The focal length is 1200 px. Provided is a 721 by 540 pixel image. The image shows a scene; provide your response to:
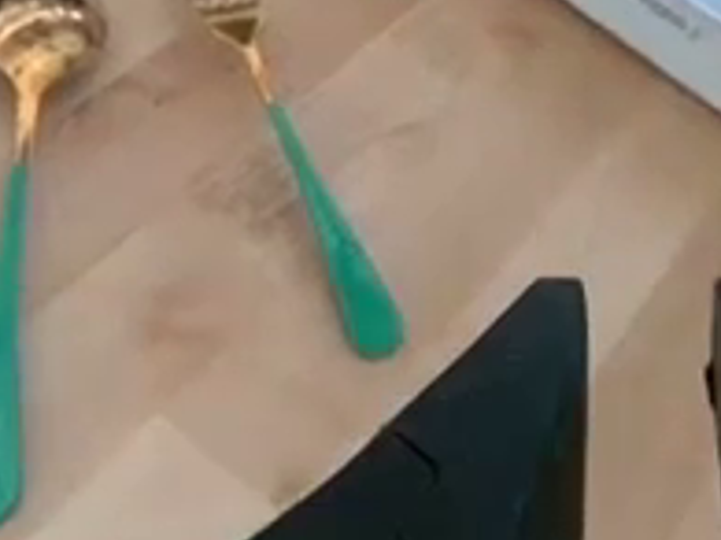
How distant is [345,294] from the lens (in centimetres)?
38.8

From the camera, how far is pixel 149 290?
0.38 m

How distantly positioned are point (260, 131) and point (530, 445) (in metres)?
0.35

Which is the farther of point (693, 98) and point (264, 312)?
point (693, 98)

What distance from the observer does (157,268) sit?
0.38m

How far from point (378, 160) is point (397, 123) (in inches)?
0.77

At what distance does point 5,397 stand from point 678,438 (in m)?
0.20

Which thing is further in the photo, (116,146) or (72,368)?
(116,146)

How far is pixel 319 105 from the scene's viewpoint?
432 millimetres

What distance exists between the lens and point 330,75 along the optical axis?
441mm

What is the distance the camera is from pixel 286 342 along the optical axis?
0.38 metres

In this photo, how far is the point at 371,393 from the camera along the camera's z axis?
14.76 inches

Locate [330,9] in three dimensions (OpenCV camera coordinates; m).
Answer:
(-0.011, -0.100, 0.459)

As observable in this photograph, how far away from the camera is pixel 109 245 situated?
0.38 meters

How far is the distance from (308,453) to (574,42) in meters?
0.21

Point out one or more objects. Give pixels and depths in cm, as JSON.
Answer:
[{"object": "spoon", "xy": [16, 231], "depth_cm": 37.6}]

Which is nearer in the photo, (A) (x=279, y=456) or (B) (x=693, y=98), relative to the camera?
(A) (x=279, y=456)

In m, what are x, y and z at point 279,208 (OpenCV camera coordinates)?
(-0.026, -0.021, 0.404)
